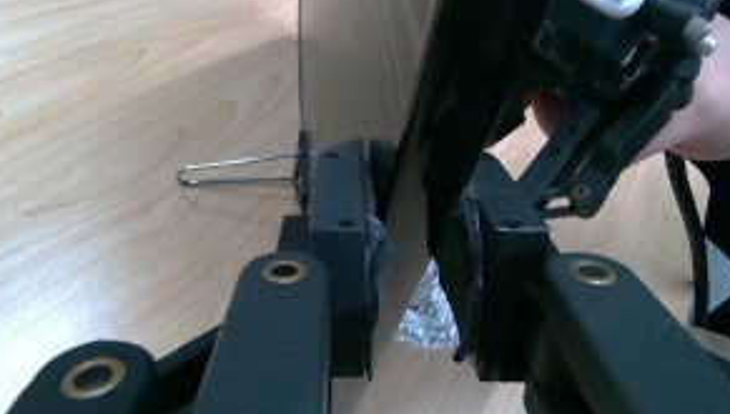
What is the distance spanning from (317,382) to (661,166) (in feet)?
1.914

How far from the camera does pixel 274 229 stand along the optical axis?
31.3 cm

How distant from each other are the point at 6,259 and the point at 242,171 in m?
0.129

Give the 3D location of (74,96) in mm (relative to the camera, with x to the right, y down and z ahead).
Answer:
(-165, -63, 300)

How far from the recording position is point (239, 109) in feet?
1.148

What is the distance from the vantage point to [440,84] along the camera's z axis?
7.4 centimetres

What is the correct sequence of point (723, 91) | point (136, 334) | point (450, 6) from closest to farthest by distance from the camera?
point (450, 6), point (723, 91), point (136, 334)

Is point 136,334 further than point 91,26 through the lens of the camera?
No

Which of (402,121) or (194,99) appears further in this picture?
(194,99)

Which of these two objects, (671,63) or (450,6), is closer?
(450,6)

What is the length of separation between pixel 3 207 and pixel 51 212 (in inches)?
0.80

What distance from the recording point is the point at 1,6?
0.310 metres

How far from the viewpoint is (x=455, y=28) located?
0.067 meters

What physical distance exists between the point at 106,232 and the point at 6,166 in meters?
0.059

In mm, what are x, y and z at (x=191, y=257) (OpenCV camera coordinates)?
(-90, 26, 281)

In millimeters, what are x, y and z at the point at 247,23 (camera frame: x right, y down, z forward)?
(-88, -137, 398)

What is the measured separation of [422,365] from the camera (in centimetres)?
30.9

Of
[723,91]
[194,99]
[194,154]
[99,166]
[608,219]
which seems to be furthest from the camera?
[608,219]

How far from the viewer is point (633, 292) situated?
0.233 ft

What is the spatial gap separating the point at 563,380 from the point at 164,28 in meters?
0.357

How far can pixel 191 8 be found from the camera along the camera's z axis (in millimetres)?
381

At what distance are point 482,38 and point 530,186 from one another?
5.51 inches

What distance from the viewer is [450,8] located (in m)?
0.065
